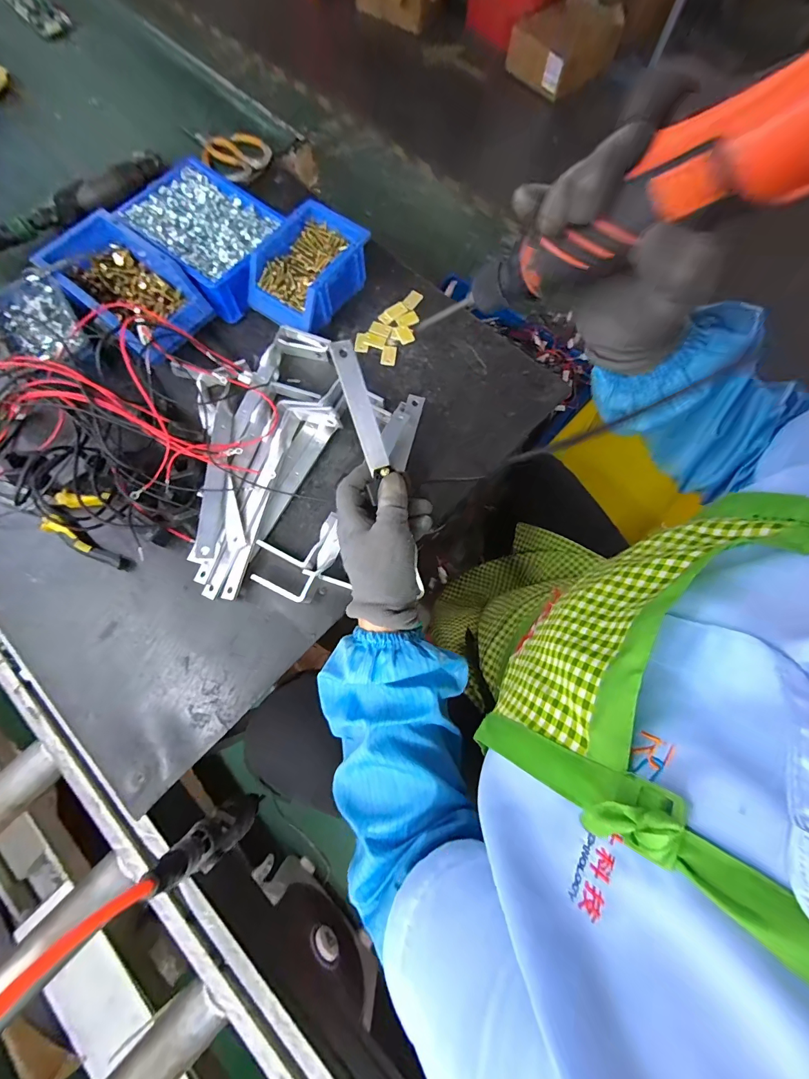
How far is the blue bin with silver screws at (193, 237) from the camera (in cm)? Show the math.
Opposite edges: (127, 201), (245, 314)
True size ≈ 23.0 cm
Size in pixels = √((245 − 127)² + (314 − 201)²) = 163 px
Focal length ≈ 390 px
Depth = focal length × true size ÷ size in pixels = 390 × 23.0 ÷ 163 = 55.0 cm
